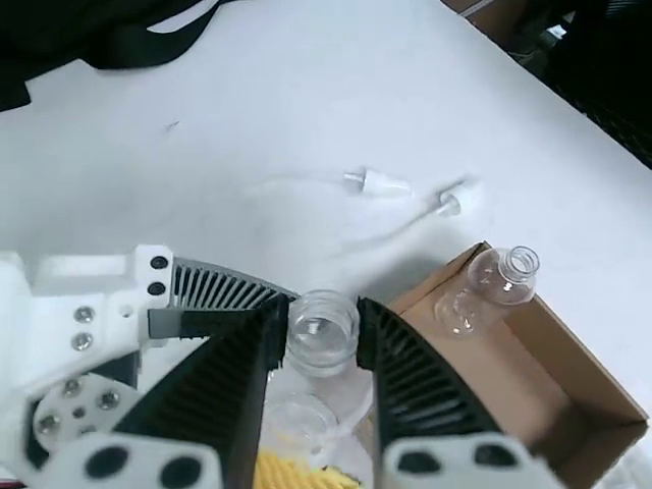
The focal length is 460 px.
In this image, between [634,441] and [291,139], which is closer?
[634,441]

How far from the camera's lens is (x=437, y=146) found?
44.7cm

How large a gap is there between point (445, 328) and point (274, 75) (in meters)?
0.300

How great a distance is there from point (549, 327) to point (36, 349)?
0.308m

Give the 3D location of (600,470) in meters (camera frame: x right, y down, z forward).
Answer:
(0.164, 0.140, 0.284)

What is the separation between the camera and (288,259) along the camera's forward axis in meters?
0.382

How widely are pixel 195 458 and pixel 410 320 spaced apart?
305 millimetres

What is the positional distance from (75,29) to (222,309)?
1.371ft

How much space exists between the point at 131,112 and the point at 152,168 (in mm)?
68

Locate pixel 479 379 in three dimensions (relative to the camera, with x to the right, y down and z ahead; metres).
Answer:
(0.110, 0.103, 0.352)

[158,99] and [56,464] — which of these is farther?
[158,99]

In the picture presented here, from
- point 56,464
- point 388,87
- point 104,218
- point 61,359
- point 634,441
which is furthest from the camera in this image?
point 388,87

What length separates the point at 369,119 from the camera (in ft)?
1.491

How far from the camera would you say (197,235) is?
0.384 m

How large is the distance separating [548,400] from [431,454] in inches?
12.54

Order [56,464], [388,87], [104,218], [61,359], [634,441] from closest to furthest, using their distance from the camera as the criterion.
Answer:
[56,464] → [61,359] → [634,441] → [104,218] → [388,87]

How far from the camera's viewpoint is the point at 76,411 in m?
0.145

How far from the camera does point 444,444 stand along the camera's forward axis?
0.080 metres

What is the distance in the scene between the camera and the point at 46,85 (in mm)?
439

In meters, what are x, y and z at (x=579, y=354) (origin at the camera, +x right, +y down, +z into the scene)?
(0.167, 0.075, 0.316)

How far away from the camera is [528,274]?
0.268 m

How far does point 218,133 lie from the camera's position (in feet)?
1.415

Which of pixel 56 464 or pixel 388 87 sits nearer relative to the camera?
pixel 56 464
